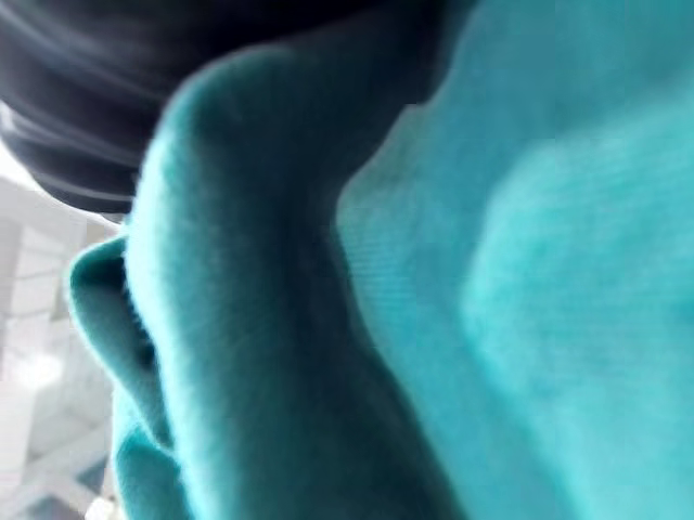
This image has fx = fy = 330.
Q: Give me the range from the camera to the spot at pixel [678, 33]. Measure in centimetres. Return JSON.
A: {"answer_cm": 4.0}
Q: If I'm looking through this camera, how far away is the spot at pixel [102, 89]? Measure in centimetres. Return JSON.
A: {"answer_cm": 6.0}
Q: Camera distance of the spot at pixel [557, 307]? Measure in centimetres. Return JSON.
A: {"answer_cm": 4.7}
